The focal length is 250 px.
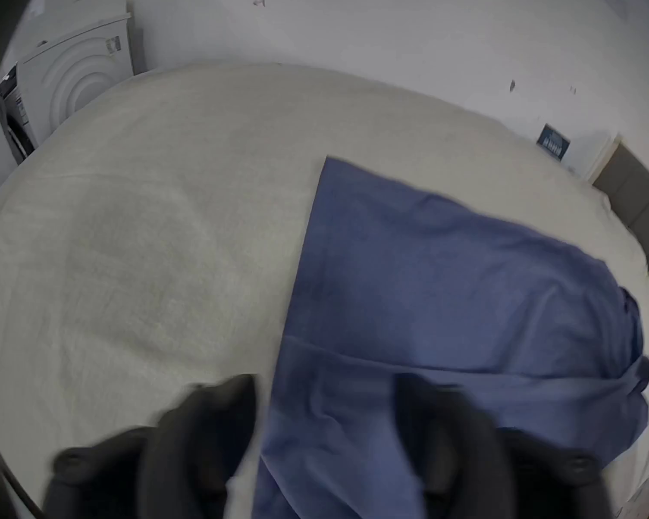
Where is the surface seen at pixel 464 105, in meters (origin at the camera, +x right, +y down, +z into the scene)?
(0.535, -0.600, 0.723)

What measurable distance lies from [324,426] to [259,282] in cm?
11.1

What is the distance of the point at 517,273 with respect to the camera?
21.5 centimetres

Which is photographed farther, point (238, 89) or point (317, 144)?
point (238, 89)

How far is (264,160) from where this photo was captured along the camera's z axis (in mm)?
266

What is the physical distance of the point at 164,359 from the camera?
0.446ft

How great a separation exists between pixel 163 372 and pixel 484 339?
9.83 inches

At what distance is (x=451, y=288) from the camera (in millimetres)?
198

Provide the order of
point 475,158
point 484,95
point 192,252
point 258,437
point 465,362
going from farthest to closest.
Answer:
point 484,95 > point 475,158 > point 192,252 > point 465,362 > point 258,437

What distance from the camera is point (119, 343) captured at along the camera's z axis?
133 mm

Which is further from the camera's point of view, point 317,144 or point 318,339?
point 317,144

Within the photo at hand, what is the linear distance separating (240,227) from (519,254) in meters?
0.308

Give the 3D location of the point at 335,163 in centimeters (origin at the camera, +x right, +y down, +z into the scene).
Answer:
(1.3, -11.2, 27.0)

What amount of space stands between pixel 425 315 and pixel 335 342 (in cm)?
7.6

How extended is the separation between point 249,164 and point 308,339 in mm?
206

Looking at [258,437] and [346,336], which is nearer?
[258,437]

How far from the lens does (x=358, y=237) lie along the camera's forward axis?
21.4 centimetres

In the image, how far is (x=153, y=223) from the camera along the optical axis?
0.649 ft

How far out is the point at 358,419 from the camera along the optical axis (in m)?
0.130

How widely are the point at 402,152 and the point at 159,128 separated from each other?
38.9 cm

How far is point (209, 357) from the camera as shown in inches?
5.65

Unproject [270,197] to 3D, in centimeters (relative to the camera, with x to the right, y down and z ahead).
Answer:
(-5.3, -6.1, 23.1)

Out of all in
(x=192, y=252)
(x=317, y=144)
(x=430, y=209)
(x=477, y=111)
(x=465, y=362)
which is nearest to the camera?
(x=465, y=362)
